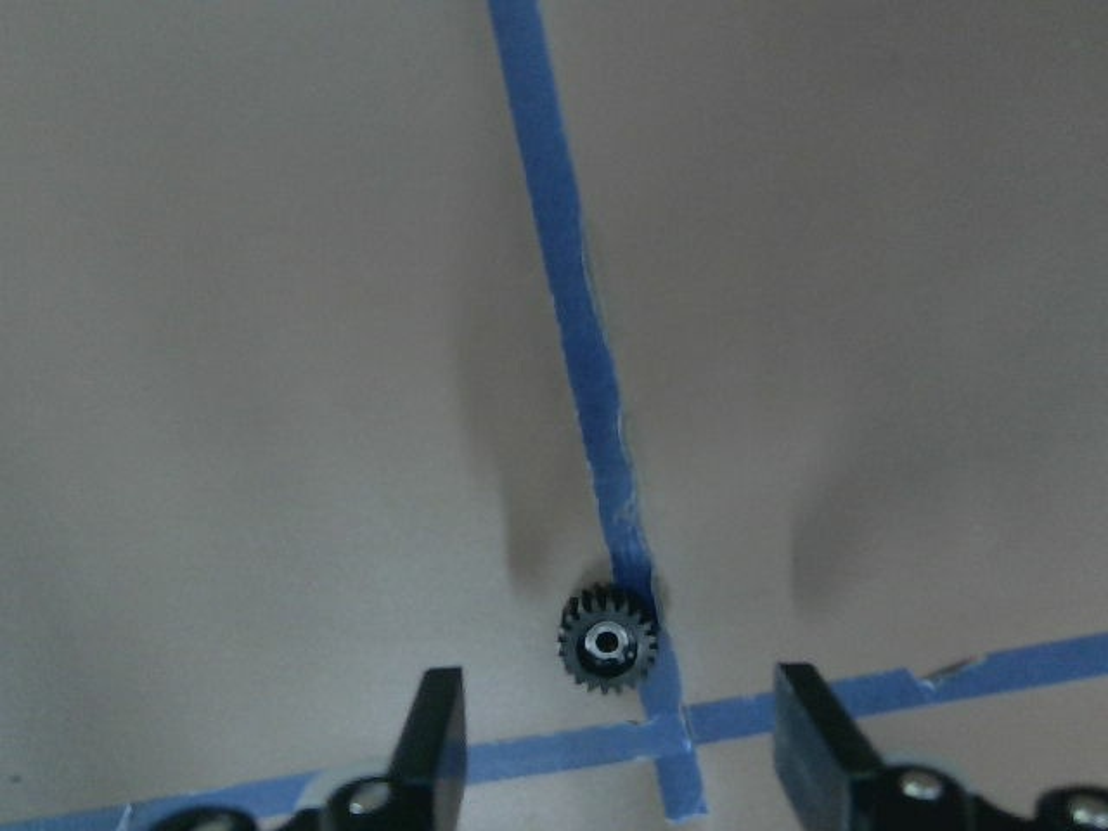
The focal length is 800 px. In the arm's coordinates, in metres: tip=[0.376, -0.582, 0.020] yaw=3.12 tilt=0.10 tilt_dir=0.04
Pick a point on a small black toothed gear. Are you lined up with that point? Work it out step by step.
Small black toothed gear: pixel (610, 631)
Spot straight below the gripper: (620, 680)
Offset right in the image ≈ -0.001 m
Offset up in the image ≈ 0.011 m
Image right, in the arm's axes = (cos(yaw), sin(yaw)) = (cos(3.12), sin(3.12)) = (-1.000, 0.022)
Image up, in the arm's axes = (-sin(yaw), cos(yaw)) = (-0.022, -1.000)
Move = offset right × image right + offset up × image up = -0.001 × (-1.000, 0.022) + 0.011 × (-0.022, -1.000) = (0.001, -0.011) m
Goal = tip + move = (0.376, -0.582) + (0.001, -0.011) = (0.377, -0.593) m
Length of the move = √(0.001² + (-0.011)²) = 0.011 m
Lined up (within 0.02 m)? 0.011 < 0.02, so yes
